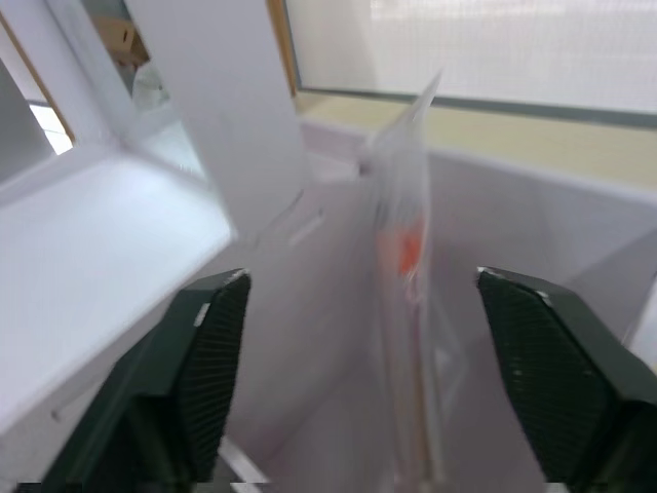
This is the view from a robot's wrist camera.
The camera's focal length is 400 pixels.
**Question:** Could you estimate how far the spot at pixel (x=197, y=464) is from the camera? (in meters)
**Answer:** 0.067 m

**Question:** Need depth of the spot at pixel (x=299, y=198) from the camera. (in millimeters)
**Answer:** 164 mm

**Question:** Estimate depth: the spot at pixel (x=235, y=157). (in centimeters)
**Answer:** 13.5 cm

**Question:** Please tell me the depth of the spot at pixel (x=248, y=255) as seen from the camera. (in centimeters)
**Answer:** 15.4 cm

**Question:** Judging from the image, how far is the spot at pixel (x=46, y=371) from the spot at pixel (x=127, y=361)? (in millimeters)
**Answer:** 87 mm

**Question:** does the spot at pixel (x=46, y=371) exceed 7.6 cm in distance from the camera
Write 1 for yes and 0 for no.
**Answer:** 1

